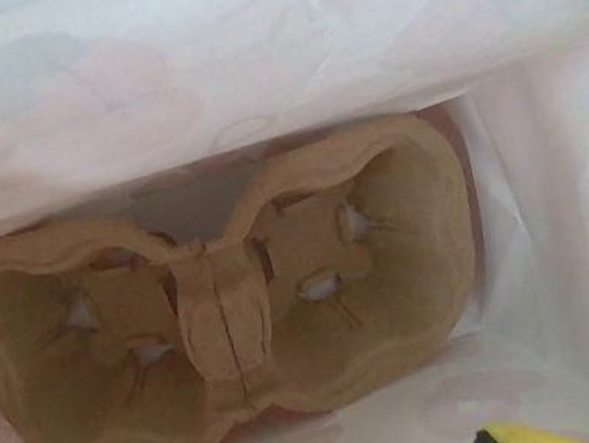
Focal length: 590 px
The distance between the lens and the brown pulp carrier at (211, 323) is 214 millimetres.
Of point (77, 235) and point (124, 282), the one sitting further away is point (124, 282).
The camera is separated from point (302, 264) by 275 millimetres.
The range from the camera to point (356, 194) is 275 millimetres.
